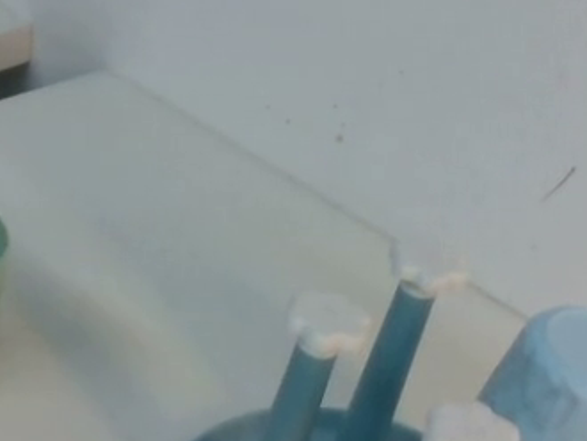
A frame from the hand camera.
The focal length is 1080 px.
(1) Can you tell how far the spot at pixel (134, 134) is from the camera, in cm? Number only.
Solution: 76.8
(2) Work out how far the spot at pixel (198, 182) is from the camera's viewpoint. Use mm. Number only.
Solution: 730
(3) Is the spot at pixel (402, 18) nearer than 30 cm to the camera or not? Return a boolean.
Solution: False
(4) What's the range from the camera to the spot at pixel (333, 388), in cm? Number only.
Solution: 57.4
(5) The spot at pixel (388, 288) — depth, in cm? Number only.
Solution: 67.2
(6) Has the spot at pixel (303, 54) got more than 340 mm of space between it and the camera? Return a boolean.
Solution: True
